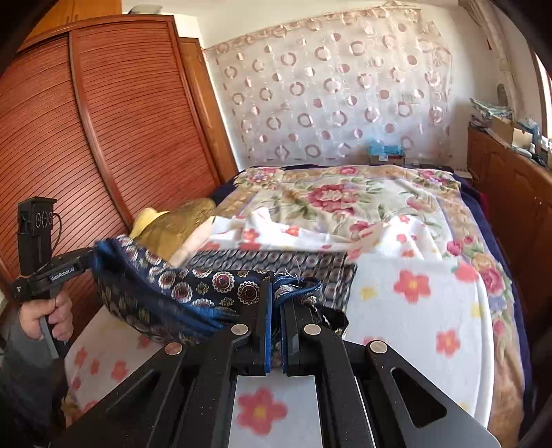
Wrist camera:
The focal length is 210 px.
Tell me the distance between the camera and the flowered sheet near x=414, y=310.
0.8 feet
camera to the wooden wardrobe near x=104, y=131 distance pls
2.2 feet
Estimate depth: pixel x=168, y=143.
3.5 feet
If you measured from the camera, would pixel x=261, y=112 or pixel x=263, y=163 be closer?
pixel x=261, y=112
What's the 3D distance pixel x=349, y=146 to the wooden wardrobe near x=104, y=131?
6.3 feet
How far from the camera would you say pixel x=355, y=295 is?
1.0 feet
